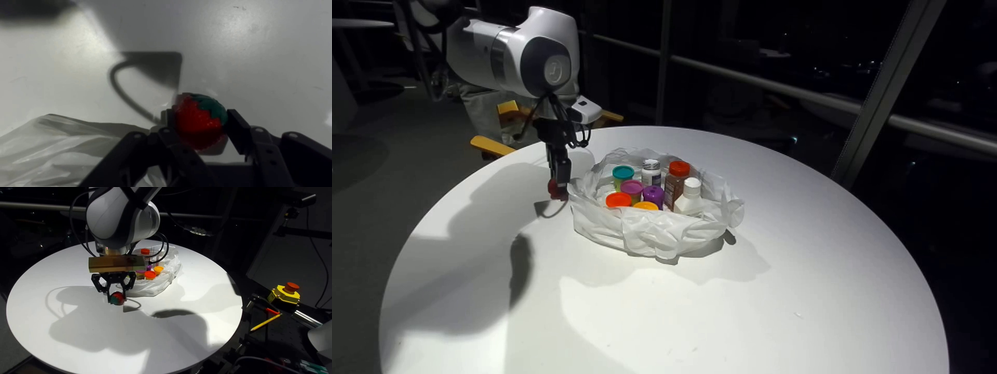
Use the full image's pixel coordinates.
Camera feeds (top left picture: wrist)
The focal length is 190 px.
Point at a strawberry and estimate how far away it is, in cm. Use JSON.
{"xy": [197, 118], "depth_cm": 14.6}
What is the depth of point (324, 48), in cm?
17.2
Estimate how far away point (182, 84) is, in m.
0.177
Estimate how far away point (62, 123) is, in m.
0.172
